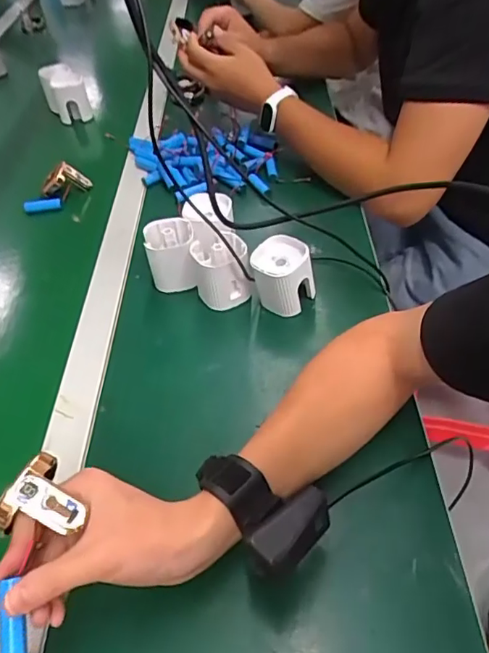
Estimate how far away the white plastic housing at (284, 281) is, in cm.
56.3
